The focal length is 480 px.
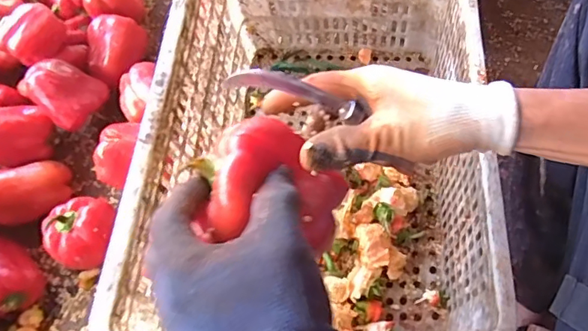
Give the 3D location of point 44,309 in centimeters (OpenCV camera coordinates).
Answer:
(-32.0, 18.7, 75.0)

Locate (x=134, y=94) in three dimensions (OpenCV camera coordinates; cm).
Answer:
(-23.7, -11.4, 79.9)

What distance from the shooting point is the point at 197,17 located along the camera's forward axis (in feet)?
1.961

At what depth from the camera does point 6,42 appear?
30.69 inches

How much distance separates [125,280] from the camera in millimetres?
465

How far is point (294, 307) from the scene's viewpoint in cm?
28.9

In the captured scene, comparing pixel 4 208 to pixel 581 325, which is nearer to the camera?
pixel 581 325

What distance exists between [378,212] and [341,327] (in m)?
0.152

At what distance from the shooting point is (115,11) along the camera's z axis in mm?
845

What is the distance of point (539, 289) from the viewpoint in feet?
1.750

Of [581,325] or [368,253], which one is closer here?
[581,325]

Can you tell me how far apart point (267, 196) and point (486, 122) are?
0.158m

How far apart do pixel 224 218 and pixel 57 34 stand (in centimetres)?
59.8

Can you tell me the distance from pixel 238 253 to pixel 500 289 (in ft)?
0.788

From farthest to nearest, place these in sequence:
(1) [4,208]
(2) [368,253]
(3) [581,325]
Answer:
(1) [4,208] → (2) [368,253] → (3) [581,325]

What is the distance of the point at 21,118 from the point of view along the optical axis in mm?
762

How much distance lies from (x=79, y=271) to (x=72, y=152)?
6.91 inches

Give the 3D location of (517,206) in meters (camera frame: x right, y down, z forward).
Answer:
(0.258, 0.049, 0.522)

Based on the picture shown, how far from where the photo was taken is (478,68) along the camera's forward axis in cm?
72.7

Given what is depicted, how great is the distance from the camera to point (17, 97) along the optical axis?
81.6cm

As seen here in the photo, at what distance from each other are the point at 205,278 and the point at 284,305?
0.155 ft

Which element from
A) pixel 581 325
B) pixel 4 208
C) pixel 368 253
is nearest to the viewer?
pixel 581 325
